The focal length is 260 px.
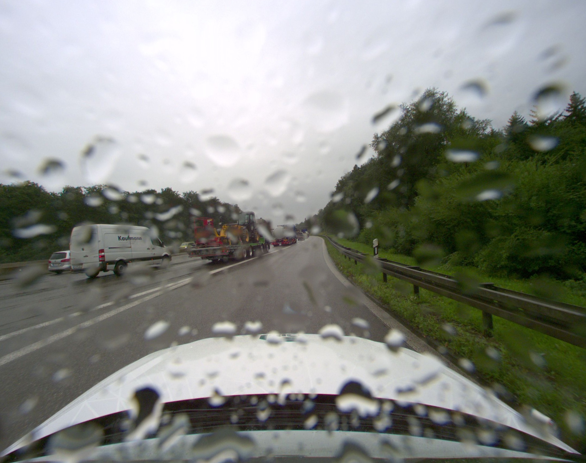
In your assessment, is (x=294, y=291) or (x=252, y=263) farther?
(x=252, y=263)

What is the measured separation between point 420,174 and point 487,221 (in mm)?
20167

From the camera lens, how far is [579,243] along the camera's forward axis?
8.21 metres

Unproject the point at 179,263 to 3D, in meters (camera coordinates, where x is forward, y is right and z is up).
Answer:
(17.45, -7.88, -2.19)

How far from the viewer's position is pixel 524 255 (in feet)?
28.6

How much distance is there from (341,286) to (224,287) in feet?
11.2

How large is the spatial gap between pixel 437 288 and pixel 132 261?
14332 mm

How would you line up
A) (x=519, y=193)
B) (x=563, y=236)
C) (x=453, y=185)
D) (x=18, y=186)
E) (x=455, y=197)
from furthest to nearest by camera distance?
(x=18, y=186)
(x=453, y=185)
(x=455, y=197)
(x=519, y=193)
(x=563, y=236)

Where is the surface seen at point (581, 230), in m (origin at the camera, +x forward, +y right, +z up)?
(8.29, 8.53, 0.03)

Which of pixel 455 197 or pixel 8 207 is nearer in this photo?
pixel 455 197

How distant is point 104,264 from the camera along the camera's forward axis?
1181 centimetres

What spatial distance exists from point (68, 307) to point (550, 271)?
18.5m

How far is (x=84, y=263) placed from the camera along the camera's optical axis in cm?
1144

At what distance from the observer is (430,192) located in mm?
14710

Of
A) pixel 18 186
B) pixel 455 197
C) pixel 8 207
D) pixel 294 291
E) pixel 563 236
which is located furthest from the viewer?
pixel 18 186

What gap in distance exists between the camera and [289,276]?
31.6 ft

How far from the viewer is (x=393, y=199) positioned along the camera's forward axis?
32.5 m

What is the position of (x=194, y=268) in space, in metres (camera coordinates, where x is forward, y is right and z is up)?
(15.07, -5.87, -2.19)

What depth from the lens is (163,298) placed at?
6.28 m

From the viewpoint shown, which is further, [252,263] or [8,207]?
[8,207]

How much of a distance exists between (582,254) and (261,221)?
62.9ft

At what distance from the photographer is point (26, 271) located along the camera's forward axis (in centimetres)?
1707

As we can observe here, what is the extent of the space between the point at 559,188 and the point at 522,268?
2992mm
